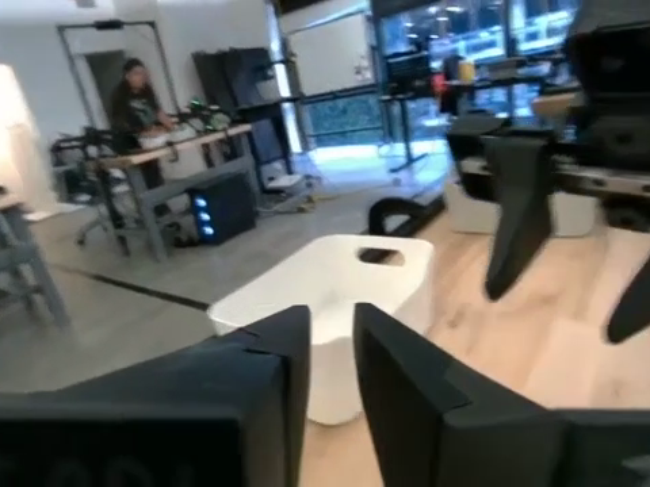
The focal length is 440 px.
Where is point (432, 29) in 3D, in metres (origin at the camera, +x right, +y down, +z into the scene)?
(0.981, -1.980, 4.143)

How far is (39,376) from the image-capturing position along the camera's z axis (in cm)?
215.3

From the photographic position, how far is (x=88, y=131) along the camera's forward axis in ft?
11.274

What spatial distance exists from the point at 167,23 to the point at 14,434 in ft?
15.542

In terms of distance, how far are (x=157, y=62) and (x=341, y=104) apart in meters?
1.929

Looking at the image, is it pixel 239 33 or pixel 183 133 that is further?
pixel 239 33

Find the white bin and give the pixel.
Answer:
(345, 305)

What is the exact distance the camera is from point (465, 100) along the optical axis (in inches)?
164.54

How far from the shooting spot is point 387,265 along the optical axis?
0.483m

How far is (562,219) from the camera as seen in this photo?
586 millimetres

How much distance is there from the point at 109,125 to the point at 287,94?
206.6cm

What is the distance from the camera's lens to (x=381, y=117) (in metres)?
4.668

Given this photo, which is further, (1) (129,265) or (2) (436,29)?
(2) (436,29)

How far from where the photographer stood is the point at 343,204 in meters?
3.953

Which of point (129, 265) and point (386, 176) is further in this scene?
point (386, 176)

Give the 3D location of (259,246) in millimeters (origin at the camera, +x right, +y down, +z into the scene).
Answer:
(-512, 26, 3354)

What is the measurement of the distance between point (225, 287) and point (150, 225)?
1.046 meters

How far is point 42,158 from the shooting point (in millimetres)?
3687
